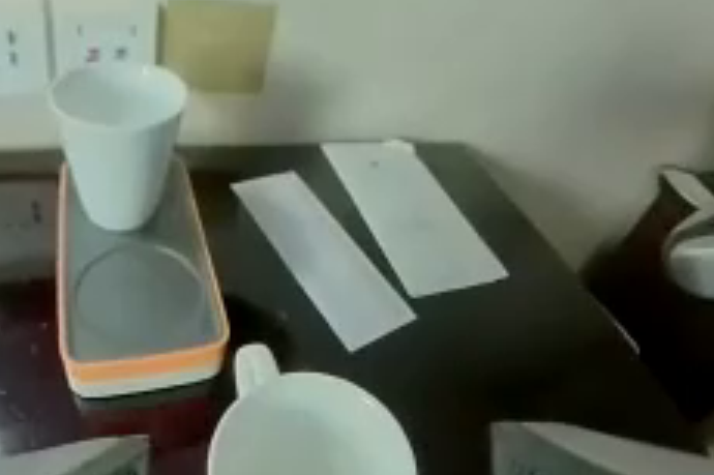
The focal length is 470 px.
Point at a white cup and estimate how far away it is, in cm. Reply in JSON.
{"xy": [119, 113], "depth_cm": 30.8}
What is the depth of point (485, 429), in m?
0.300
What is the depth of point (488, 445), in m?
0.291
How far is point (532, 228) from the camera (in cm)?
49.2
